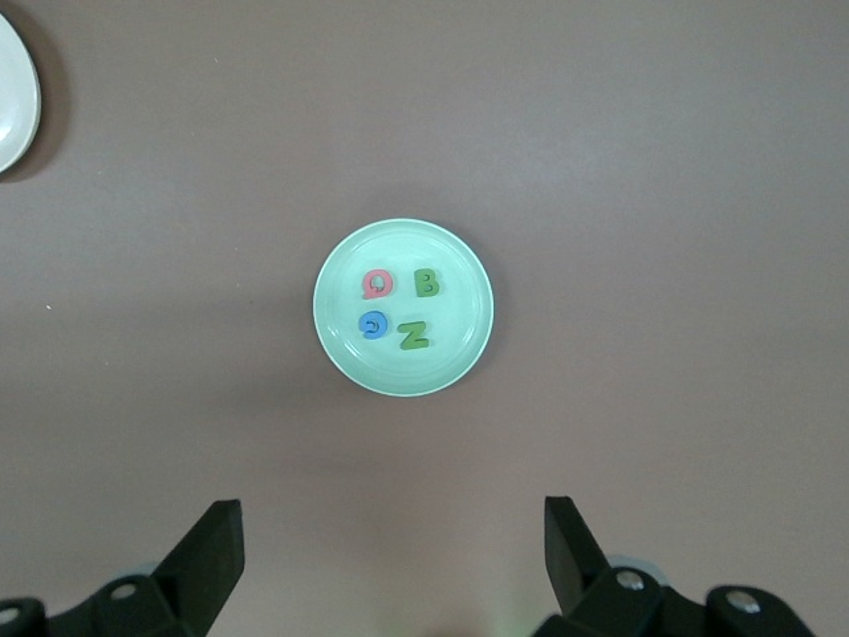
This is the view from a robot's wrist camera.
Query: What depth would a depth sensor at the camera report for the pale green plate?
Result: 58.2 centimeters
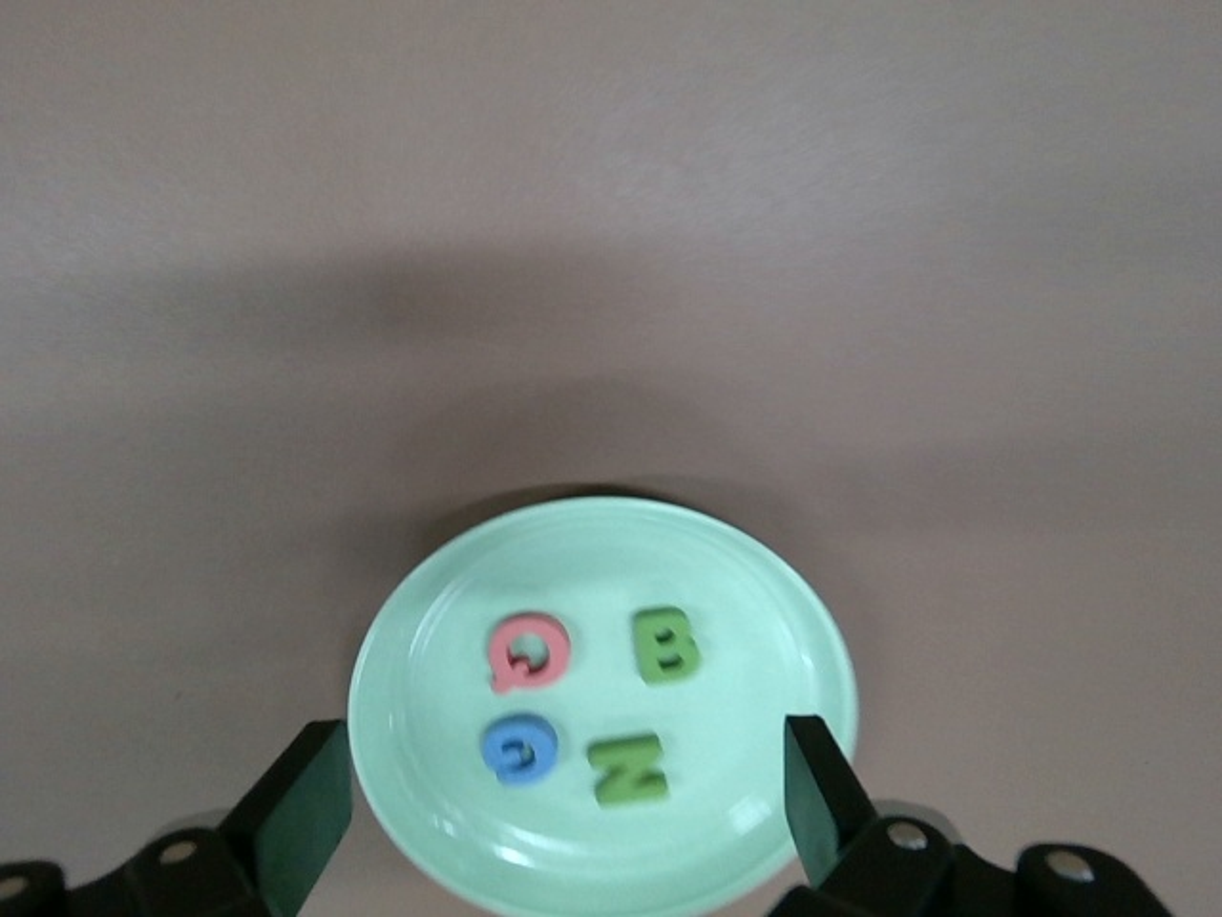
Query: What depth would a depth sensor at the camera report for the green letter seen at (631, 782)?
Result: 31.2 centimeters
